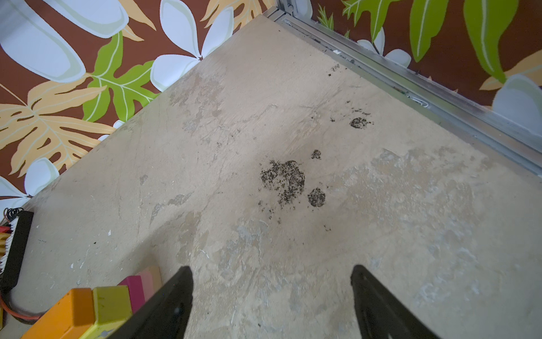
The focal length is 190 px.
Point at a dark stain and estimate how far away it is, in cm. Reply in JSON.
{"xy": [283, 178], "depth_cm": 22.4}
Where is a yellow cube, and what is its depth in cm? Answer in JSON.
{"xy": [111, 298], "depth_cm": 16.5}
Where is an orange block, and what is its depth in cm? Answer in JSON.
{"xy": [68, 319], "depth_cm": 13.8}
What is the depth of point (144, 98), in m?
0.433
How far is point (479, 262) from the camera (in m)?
0.141
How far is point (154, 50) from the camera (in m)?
0.385
